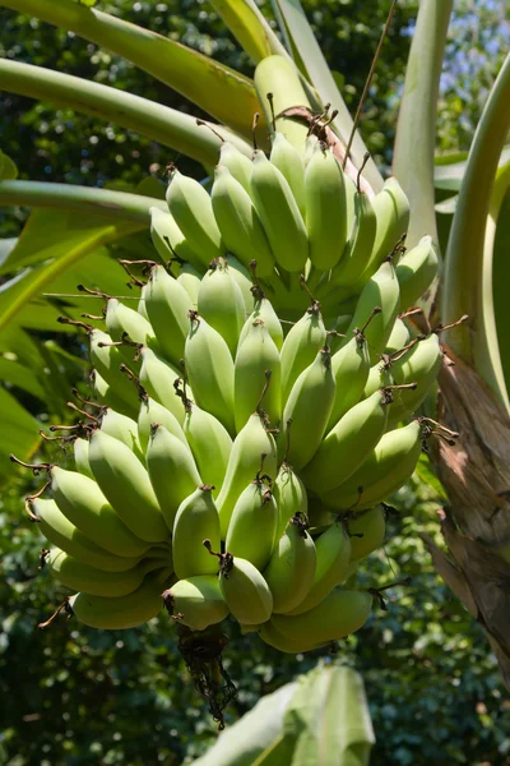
The camera is separated from the surface at [349, 374] by 3.8 feet.
In this image, the depth of the unripe banana seen at [325, 208] is roughly 4.1 feet.
The distance between the lens and the banana bunch is 3.7 feet.
The scene depth at the surface at [269, 183] is 4.0 feet.
Looking through the camera, the surface at [267, 184] is about 4.0 feet away.
The direct distance between the banana bunch seen at [250, 407] and the unripe banana seen at [325, 208] works out to 0.7 feet.
Measured point to point, the surface at [119, 398] and the surface at [267, 184] are 0.8 feet apart.
Looking through the camera, the surface at [119, 398] is about 4.1 feet away.
